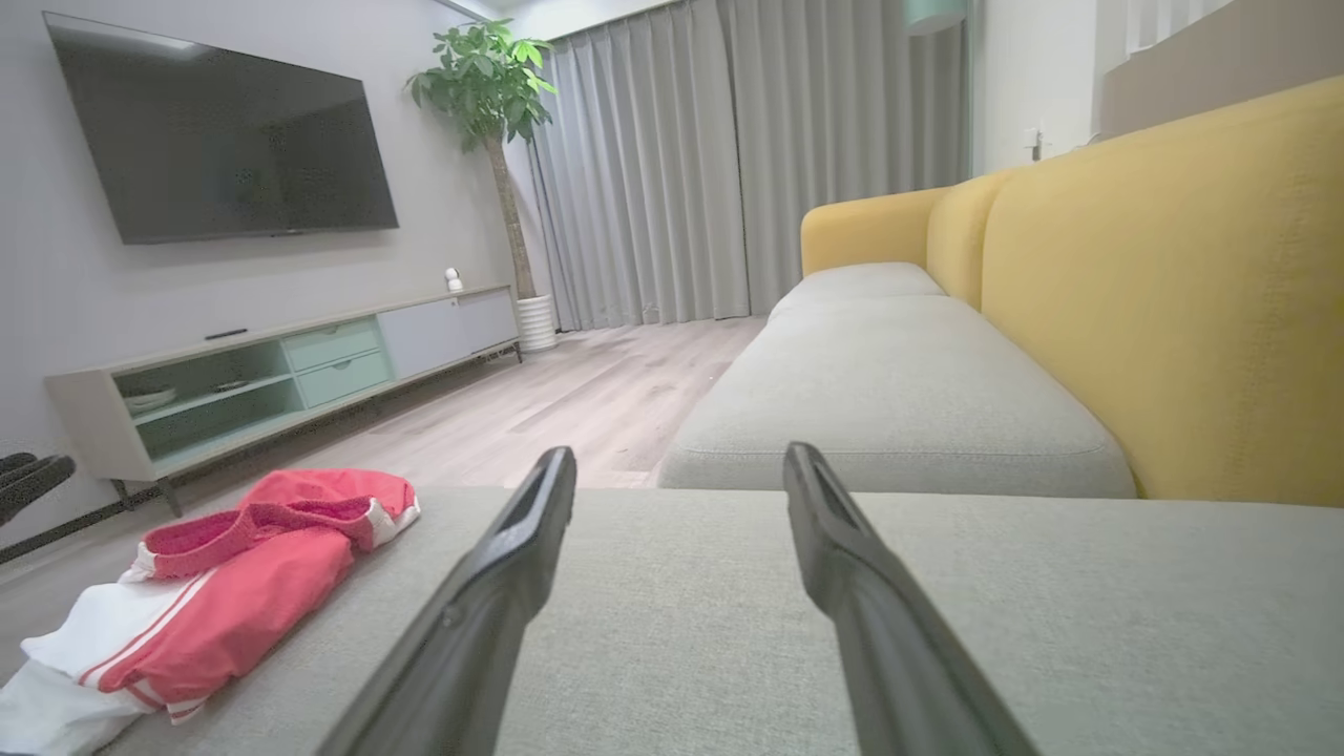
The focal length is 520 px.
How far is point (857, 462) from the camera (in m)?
0.623
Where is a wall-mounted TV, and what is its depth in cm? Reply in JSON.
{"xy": [222, 147], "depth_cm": 197.6}
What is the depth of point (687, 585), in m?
0.345
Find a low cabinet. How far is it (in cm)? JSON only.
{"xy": [284, 378], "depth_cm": 197.5}
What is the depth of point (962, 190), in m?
1.722
